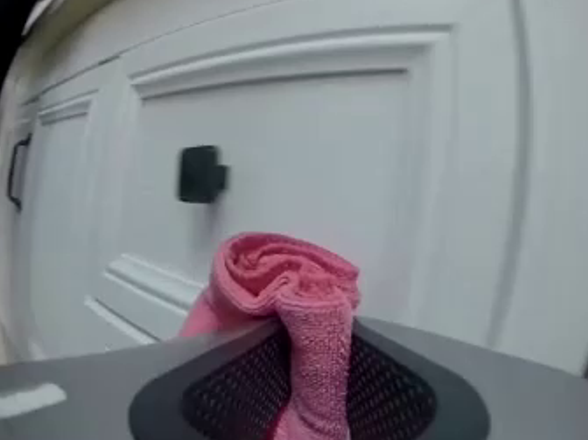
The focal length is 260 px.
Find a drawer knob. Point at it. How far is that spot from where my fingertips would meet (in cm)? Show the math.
Where the fingertips would meet: at (306, 314), depth ~ 10.7 cm
Drawer knob: at (199, 172), depth ~ 13.1 cm
Ahead = object depth - fingertip depth = 13.1 - 10.7 = 2.4 cm
Right of the fingertips ~ -5.7 cm
Down from the fingertips ~ -6.2 cm
Straight-line distance = sqrt(ahead**2 + right**2 + down**2) = sqrt(2.4**2 + (-5.7)**2 + (-6.2)**2) = 8.8 cm
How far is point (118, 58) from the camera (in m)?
0.194
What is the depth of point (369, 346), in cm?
8.0
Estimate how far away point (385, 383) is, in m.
0.070
